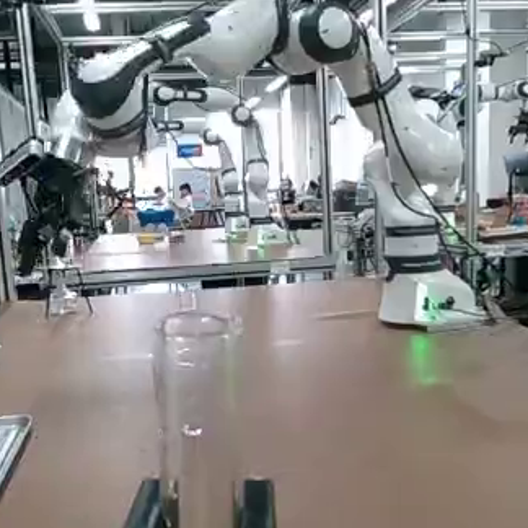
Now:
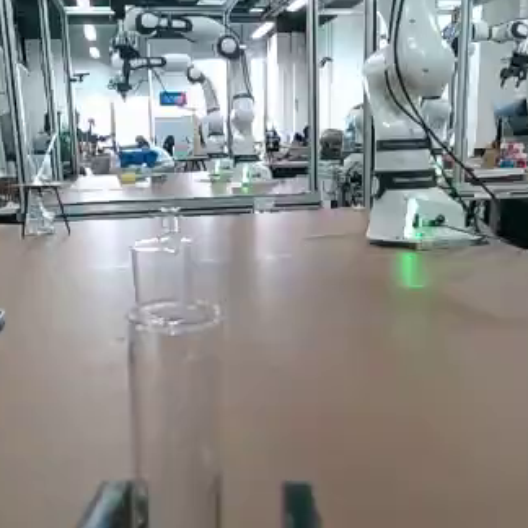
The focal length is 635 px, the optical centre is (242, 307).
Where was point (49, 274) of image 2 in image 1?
[73, 366]
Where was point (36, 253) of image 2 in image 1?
[61, 336]
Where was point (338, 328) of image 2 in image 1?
[350, 438]
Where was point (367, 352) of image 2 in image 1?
[378, 470]
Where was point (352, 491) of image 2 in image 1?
out of view
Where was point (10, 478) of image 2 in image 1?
out of view
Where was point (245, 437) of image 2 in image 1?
out of view
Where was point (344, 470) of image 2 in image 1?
out of view
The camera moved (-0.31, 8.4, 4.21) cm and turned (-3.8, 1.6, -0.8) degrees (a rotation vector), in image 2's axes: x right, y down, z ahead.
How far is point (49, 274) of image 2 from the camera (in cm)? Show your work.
In image 1: (73, 366)
Lens distortion: small
Without the rotation = (73, 366) rotated by (3.8, -1.6, 0.8) degrees = (54, 322)
Parallax in y = 322 - 274 = 48 px
Pixels from centre = 322 - 307 = 15 px
Depth = (focal length × move down - pixels from centre × move ahead) / parallax = (635 × 8.4 - 15 × 4.21) / 48 = (5334 - 63.15) / 48 = 5270.85 / 48 = 109.8 cm
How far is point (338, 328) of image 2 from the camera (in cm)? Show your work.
In image 1: (350, 438)
Lens distortion: small
Without the rotation = (350, 438) rotated by (3.8, -1.6, 0.8) degrees = (329, 396)
Parallax in y = 396 - 328 = 68 px
Pixels from centre = 396 - 307 = 89 px
Depth = (focal length × move down - pixels from centre × move ahead) / parallax = (635 × 8.4 - 89 × 4.21) / 68 = (5334 - 374.69) / 68 = 4959.31 / 68 = 72.9 cm
